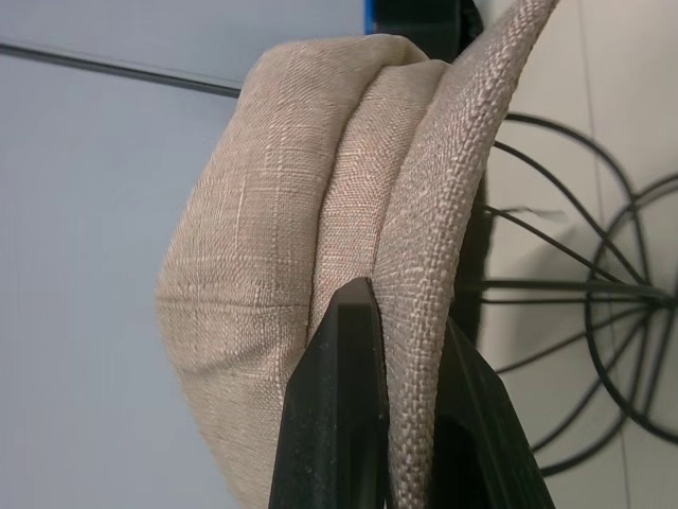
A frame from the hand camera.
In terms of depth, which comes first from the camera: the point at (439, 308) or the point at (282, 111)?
Of the point at (439, 308) and the point at (282, 111), the camera is closer to the point at (439, 308).

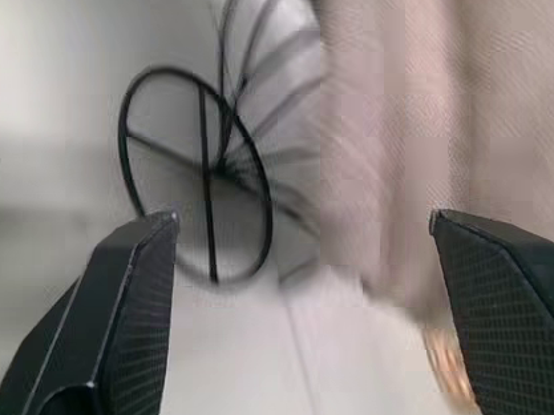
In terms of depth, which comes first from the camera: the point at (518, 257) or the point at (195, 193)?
Of the point at (518, 257) and the point at (195, 193), the camera is closer to the point at (518, 257).

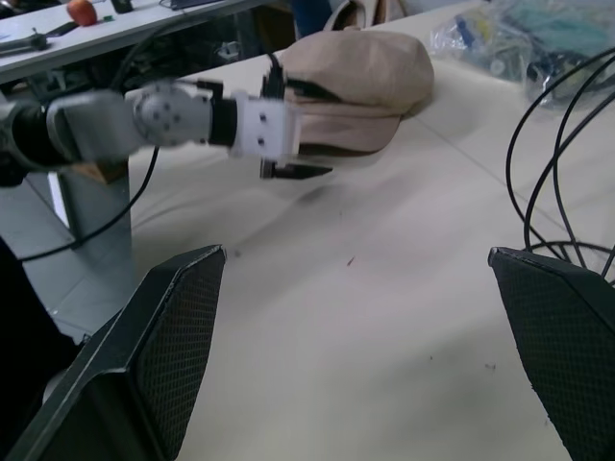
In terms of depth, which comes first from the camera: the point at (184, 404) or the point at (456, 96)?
Of the point at (184, 404) and the point at (456, 96), the camera is closer to the point at (184, 404).

